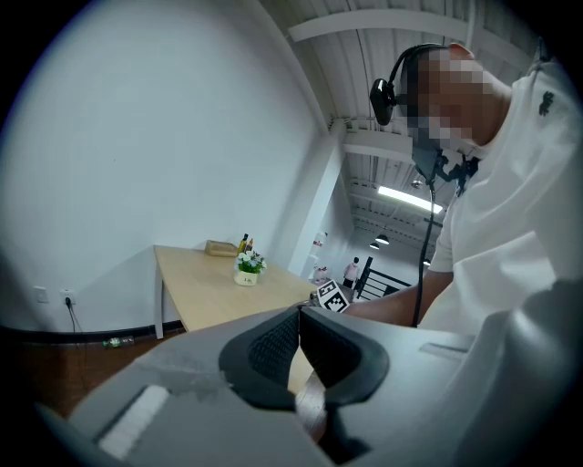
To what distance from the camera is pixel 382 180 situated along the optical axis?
8.865 feet

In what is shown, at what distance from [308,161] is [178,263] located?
1718 millimetres

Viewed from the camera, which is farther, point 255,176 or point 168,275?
point 255,176

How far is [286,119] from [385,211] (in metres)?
3.868

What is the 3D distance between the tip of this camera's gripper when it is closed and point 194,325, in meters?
0.427

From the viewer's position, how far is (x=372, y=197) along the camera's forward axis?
3225 millimetres

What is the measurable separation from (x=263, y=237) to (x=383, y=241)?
4149 mm

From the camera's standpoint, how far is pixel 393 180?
248.8 centimetres

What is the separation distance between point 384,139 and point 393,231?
3619 mm

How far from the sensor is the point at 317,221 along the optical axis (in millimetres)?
1889

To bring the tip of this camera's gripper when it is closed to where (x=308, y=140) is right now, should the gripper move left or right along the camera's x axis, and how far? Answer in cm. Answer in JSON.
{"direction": "right", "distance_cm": 16.5}

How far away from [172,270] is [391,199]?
410.8cm

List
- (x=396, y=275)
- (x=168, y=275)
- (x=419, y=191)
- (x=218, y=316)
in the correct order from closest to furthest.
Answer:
(x=218, y=316), (x=168, y=275), (x=419, y=191), (x=396, y=275)

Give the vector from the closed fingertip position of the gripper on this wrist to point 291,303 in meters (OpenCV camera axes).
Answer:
(-0.026, 0.315, 0.599)

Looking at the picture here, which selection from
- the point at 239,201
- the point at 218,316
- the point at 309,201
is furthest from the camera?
the point at 309,201

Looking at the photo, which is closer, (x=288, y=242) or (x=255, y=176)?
(x=255, y=176)

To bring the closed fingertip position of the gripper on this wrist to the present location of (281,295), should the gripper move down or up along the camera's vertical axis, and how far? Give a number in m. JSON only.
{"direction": "down", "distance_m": 0.290}

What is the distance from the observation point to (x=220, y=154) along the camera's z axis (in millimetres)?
794

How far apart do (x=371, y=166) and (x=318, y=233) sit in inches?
71.07

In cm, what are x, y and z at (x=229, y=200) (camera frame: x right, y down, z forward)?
(-50.0, -27.3, 98.4)

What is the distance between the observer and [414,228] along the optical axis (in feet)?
11.564

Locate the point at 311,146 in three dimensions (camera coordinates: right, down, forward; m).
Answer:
(0.215, -1.145, 1.580)

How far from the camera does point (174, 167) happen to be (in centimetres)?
59.0

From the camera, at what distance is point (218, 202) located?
3.013 feet

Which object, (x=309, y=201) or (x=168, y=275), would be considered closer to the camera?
(x=168, y=275)

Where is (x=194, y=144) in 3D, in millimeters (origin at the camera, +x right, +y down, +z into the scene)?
(-596, -545, 629)

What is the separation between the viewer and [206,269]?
2.227ft
